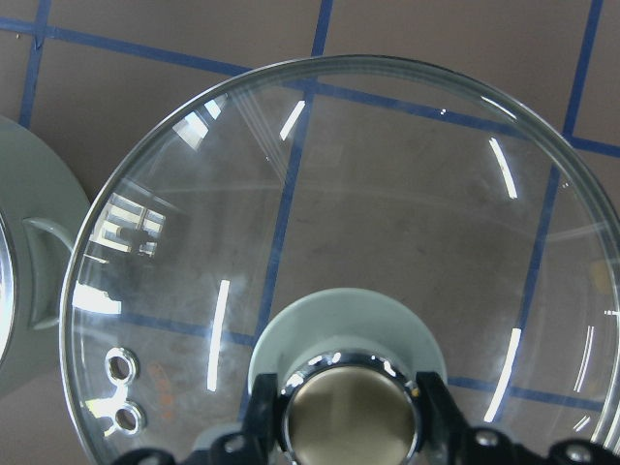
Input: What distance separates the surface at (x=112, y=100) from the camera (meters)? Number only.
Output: 0.396
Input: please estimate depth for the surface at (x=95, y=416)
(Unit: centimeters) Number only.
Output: 19.4
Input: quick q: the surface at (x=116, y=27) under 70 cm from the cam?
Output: Yes
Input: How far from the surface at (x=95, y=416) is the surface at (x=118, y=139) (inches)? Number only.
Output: 10.7
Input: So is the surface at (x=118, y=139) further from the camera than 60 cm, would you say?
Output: No
